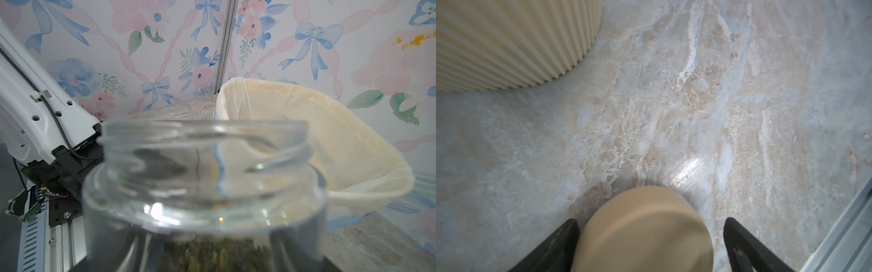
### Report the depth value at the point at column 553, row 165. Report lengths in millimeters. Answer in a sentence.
Its depth is about 97mm.

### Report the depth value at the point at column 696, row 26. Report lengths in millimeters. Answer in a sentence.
Its depth is about 120mm.

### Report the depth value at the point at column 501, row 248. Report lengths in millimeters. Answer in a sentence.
Its depth is about 90mm.

